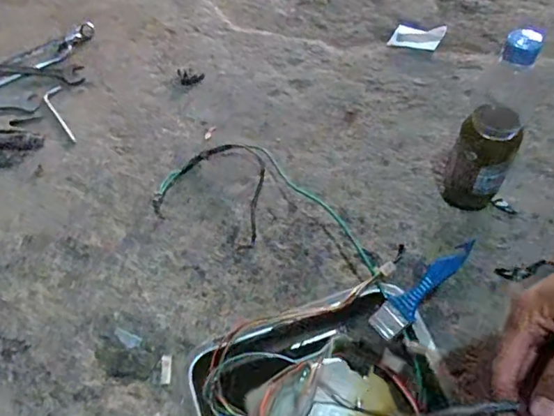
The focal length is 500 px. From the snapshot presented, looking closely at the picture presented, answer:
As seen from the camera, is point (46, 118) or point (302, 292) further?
point (46, 118)

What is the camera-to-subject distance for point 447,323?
576 mm

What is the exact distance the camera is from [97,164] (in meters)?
0.719

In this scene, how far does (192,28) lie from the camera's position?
864mm

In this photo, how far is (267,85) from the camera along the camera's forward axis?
791mm

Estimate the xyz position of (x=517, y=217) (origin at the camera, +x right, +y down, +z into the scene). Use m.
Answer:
(0.310, 0.012, 0.641)

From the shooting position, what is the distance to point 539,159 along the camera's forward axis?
687 mm

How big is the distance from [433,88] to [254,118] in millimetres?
282

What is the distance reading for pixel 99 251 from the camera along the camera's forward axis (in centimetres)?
65.0

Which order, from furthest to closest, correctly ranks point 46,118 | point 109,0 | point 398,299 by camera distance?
1. point 109,0
2. point 46,118
3. point 398,299

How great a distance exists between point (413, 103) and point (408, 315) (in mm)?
361

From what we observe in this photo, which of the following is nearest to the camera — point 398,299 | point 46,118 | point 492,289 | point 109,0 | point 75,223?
point 398,299

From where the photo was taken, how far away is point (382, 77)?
78.2cm

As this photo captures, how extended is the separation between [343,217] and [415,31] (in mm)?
379

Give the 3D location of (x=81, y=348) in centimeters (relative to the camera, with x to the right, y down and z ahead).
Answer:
(-23.1, 16.5, 58.6)

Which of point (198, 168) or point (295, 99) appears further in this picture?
point (295, 99)

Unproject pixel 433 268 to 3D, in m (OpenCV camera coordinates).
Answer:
(0.163, 0.063, 0.517)

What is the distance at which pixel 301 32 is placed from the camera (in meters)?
0.865

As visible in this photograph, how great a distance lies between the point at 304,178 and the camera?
699mm

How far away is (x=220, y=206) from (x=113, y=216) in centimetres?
14.6

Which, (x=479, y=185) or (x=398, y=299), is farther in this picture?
(x=479, y=185)

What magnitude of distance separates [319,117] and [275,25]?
229 millimetres

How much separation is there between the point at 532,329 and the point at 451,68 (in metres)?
0.558
